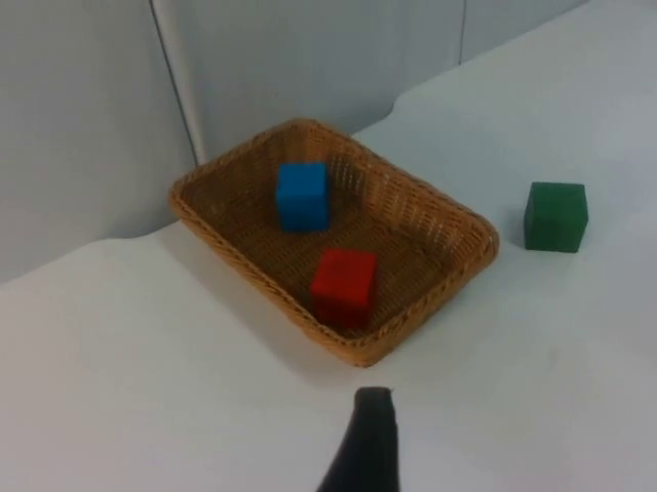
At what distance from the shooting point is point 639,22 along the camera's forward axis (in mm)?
924

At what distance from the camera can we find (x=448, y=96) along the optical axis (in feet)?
2.701

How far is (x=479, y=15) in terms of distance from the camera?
2.757 feet

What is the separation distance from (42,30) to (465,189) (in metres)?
0.439

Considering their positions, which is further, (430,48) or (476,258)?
(430,48)

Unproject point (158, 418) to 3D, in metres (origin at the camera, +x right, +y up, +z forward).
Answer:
(-0.145, -0.135, 0.528)

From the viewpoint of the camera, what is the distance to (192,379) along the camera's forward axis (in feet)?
1.809

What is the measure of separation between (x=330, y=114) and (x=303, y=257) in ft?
0.767

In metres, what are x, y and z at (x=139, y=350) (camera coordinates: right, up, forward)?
(-0.176, -0.085, 0.577)

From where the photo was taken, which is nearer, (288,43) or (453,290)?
(453,290)

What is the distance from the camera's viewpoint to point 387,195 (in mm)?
635

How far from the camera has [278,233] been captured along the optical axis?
652 mm

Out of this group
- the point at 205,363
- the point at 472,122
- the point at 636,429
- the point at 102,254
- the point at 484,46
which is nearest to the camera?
the point at 636,429

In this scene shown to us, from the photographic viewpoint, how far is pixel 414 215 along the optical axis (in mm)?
618

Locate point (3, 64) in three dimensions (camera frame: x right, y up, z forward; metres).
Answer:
(-0.271, 0.160, 0.524)

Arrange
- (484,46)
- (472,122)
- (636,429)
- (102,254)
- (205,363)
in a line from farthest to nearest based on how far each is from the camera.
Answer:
(484,46) > (472,122) > (102,254) > (205,363) > (636,429)

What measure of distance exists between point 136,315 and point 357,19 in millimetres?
407

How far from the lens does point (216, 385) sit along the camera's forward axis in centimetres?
54.6

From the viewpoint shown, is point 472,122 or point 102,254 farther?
point 472,122

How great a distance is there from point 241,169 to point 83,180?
157 mm

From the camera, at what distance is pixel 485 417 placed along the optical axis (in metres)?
0.510

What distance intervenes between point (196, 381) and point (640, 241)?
1.470 ft

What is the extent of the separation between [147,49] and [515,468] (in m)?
0.485
